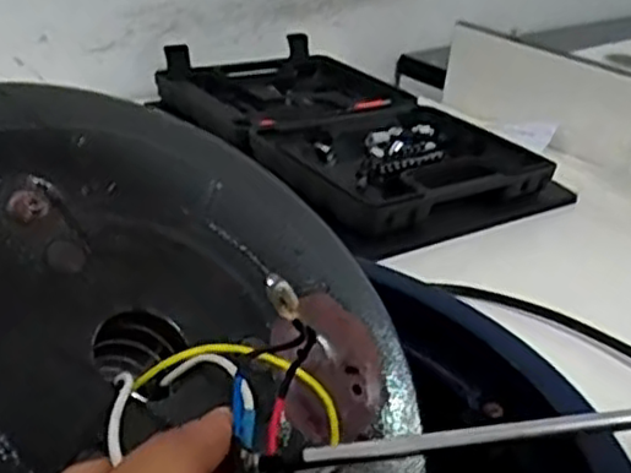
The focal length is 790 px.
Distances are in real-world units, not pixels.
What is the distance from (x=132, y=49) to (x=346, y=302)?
551 mm

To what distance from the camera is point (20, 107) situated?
0.937ft

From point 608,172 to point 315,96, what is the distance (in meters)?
0.300

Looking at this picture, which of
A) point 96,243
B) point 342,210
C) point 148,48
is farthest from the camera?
point 148,48

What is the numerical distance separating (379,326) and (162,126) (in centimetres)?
12.0

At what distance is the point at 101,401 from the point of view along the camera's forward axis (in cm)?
23.5

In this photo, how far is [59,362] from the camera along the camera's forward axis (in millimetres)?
238

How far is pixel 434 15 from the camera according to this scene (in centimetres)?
105.0

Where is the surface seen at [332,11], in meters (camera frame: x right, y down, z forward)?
(0.021, -0.273, 0.965)

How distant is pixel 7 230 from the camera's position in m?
0.255

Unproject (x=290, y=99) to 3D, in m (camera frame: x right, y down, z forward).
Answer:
(-0.024, -0.136, 0.788)

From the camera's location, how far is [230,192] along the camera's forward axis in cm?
32.1

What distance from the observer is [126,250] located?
0.902ft

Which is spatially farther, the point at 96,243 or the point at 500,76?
the point at 500,76

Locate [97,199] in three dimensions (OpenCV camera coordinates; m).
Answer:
(-0.077, -0.013, 0.281)

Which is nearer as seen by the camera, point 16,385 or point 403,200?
point 16,385

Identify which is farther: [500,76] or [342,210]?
[500,76]

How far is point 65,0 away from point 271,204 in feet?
1.664

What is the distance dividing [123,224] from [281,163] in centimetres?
34.0

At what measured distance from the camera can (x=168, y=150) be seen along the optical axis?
1.042 feet

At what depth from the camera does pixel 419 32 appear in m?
1.067

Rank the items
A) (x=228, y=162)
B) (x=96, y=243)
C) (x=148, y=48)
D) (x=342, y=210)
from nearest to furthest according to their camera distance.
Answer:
(x=96, y=243) < (x=228, y=162) < (x=342, y=210) < (x=148, y=48)

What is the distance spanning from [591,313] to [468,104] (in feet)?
0.877
